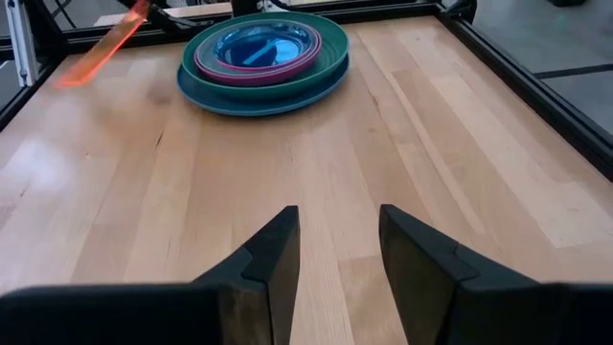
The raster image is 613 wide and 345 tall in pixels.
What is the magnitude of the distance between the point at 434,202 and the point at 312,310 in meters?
0.159

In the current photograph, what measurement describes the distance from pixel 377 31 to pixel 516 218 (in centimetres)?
42.2

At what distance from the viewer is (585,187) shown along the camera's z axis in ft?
1.025

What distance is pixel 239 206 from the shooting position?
0.320 m

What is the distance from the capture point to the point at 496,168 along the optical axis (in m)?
0.336

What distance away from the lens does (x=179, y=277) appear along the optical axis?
0.890 ft

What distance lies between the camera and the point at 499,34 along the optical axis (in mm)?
2697

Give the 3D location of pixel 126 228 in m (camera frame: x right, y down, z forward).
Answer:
(-0.179, 0.055, 0.309)

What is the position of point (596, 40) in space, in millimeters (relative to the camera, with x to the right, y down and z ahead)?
(2360, -1082, 2523)

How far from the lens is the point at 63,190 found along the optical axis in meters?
0.348

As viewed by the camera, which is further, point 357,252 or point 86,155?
point 86,155

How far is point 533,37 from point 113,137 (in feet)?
10.837

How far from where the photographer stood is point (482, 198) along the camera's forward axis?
31.0cm

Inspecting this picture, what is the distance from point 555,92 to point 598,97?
2.321 metres

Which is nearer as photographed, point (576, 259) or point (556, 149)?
point (576, 259)

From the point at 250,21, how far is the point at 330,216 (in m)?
0.391

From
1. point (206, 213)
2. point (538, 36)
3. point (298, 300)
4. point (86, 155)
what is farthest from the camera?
point (538, 36)

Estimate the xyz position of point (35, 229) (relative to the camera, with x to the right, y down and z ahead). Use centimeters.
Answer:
(-27.5, 5.7, 31.4)

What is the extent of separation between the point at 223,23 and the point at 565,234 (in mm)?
541

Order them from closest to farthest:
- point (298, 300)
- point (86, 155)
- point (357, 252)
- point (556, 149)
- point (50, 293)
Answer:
point (50, 293) → point (298, 300) → point (357, 252) → point (556, 149) → point (86, 155)

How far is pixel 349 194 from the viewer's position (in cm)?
32.3

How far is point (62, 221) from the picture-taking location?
0.319 m

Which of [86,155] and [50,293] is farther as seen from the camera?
[86,155]
